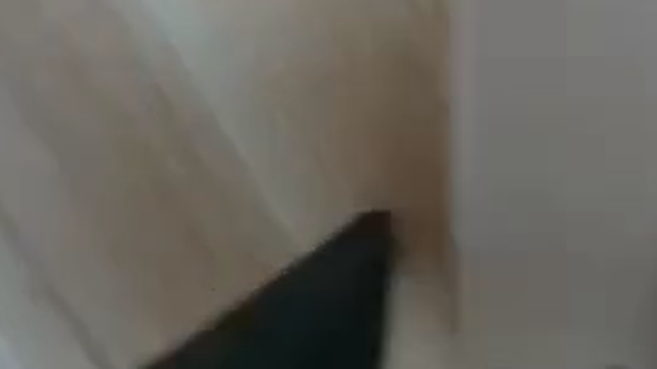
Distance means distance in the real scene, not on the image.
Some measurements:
* **the spot at pixel column 484, row 358 / the spot at pixel column 164, row 164 distance:** 52 millimeters
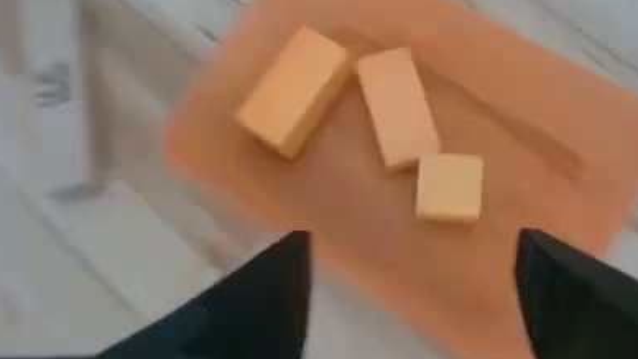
* **the spot at pixel column 476, row 28 / the spot at pixel column 436, row 308 distance:** 156 millimeters
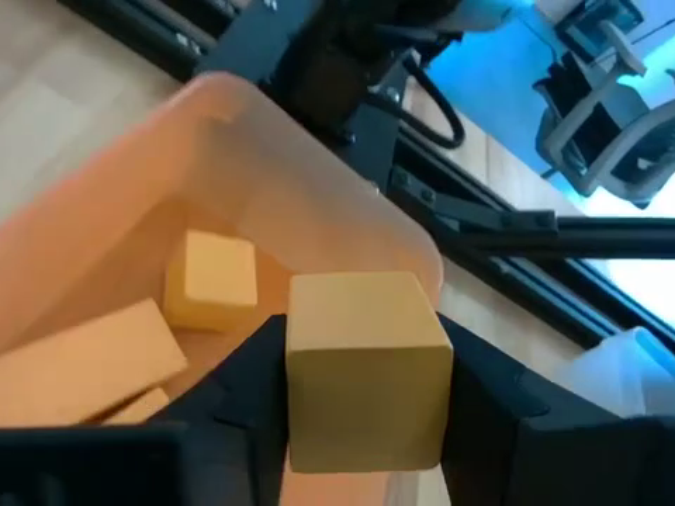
* **the spot at pixel column 620, row 180 / the spot at pixel column 163, row 283 distance:** 1891 millimeters
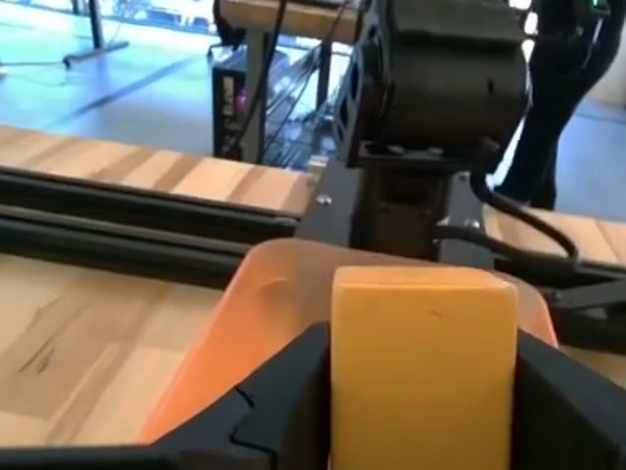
* **the spot at pixel column 272, row 419 / the spot at pixel column 493, row 222 distance:** 383 millimeters
